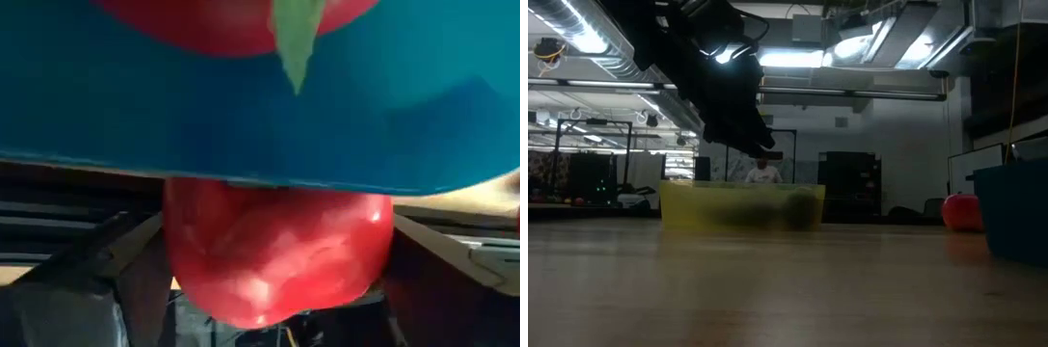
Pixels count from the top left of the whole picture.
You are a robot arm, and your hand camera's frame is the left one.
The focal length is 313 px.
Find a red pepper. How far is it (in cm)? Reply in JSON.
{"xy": [278, 251], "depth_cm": 7.9}
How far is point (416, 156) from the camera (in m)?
0.066
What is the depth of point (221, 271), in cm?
8.1
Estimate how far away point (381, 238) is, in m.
0.082
